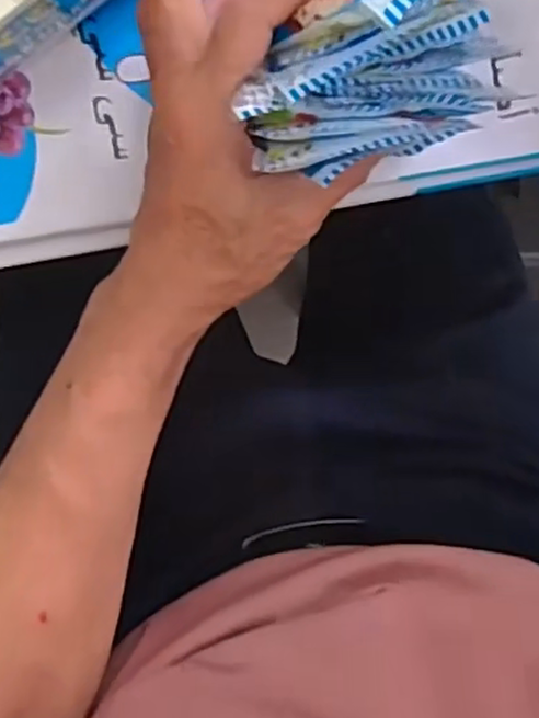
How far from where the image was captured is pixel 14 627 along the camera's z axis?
0.31 meters

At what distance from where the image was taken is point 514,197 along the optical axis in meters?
0.79

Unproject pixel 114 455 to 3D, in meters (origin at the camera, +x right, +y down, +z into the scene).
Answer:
(-0.064, 0.039, 0.319)

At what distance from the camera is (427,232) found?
1.555 feet

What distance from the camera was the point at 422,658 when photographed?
31.0 centimetres

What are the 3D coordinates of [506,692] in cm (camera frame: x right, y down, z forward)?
(8.6, 12.1, 28.9)

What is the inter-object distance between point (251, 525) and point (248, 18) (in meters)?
0.25

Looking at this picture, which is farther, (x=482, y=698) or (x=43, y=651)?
(x=43, y=651)

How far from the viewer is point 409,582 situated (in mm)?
342

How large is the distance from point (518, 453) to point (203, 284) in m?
0.25

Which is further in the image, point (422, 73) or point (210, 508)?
point (210, 508)

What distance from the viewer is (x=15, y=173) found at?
0.35 metres

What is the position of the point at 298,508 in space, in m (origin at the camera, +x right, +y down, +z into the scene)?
(0.015, 0.078, 0.411)

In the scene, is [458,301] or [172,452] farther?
[458,301]

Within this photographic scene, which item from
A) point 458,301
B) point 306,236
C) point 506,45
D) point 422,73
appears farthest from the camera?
point 458,301

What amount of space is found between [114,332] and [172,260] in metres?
0.04

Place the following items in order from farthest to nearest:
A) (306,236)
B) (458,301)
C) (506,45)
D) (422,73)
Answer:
(458,301) → (506,45) → (306,236) → (422,73)

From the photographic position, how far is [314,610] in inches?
13.06

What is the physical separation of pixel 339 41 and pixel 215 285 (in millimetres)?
105

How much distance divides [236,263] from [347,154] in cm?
6.5

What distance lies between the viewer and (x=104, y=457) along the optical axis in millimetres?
315

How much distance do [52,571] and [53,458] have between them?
45 millimetres

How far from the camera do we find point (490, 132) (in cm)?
37.1
